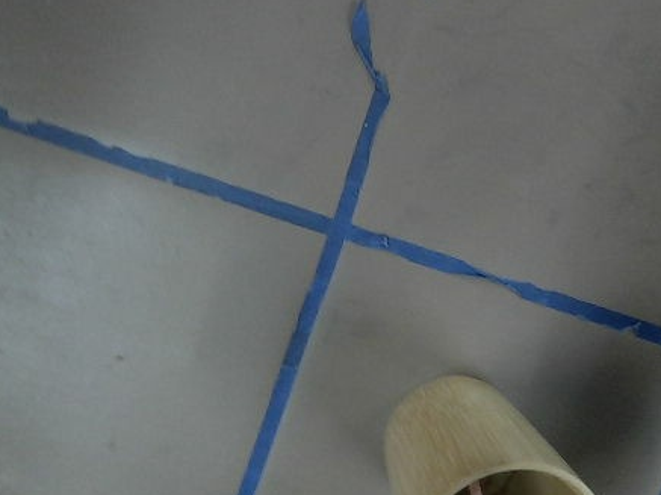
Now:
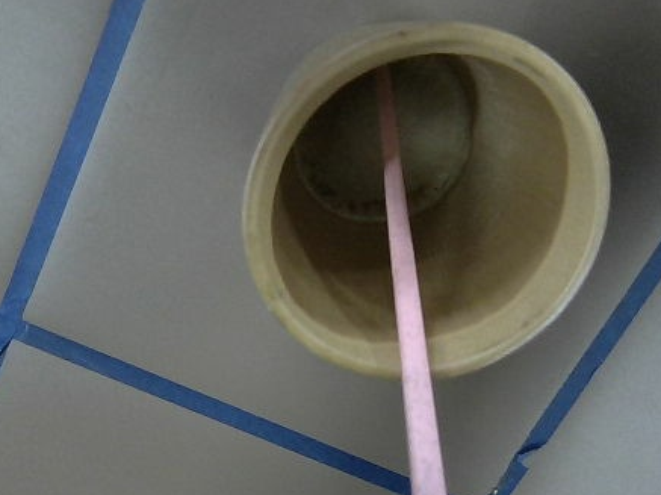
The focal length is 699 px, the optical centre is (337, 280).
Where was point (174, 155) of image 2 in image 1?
[318, 474]
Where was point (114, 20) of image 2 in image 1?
[275, 396]
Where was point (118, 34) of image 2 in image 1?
[278, 404]
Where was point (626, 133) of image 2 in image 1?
[622, 420]
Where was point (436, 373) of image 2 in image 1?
out of view
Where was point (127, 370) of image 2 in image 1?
out of view
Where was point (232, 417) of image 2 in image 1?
out of view
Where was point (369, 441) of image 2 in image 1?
out of view
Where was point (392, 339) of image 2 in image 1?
out of view
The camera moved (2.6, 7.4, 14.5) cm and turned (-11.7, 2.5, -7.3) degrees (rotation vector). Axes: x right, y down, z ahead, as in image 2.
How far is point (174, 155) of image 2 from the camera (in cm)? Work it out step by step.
In image 1: (318, 474)
Lens distortion: small
Corrected for the turn = (318, 474) rotated by (11.7, -2.5, 7.3) degrees = (274, 322)
Shift in y = 322 - 155 = 167 px
Pixels from centre = 322 - 280 = 42 px
Depth = (focal length * move down - pixels from centre * move ahead) / shift = (699 * 7.4 - 42 * 14.5) / 167 = (5172.6 - 609) / 167 = 4563.6 / 167 = 27.3 cm
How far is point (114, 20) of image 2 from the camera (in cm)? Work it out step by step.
In image 1: (275, 396)
Lens distortion: small
Corrected for the turn = (275, 396) rotated by (11.7, -2.5, 7.3) degrees = (240, 242)
Shift in y = 242 - 20 = 222 px
Pixels from centre = 242 - 280 = -38 px
Depth = (focal length * move down - pixels from centre * move ahead) / shift = (699 * 7.4 - (-38) * 14.5) / 222 = (5172.6 - (-551)) / 222 = 5723.6 / 222 = 25.8 cm
